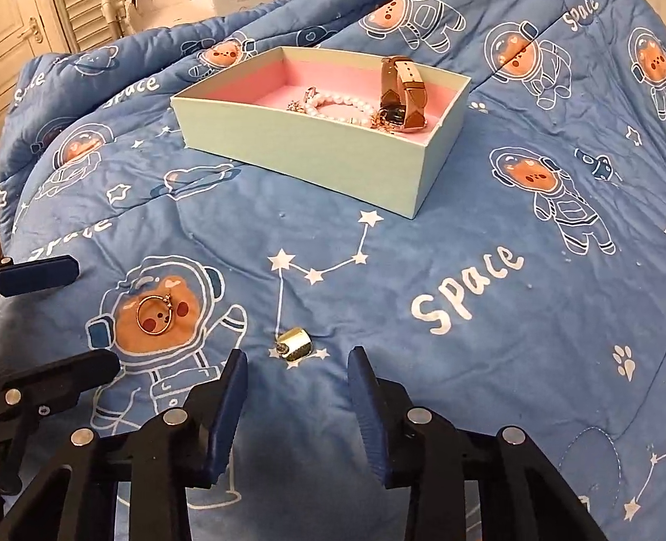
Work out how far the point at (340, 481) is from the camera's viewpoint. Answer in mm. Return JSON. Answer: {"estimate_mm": 97}
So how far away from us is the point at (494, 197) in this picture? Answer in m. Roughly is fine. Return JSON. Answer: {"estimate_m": 0.19}
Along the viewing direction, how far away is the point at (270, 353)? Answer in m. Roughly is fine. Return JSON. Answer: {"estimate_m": 0.13}
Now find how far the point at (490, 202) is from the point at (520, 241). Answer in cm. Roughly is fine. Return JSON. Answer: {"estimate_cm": 3}
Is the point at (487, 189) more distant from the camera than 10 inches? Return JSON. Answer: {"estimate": false}
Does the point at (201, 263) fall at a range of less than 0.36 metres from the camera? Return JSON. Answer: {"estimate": true}
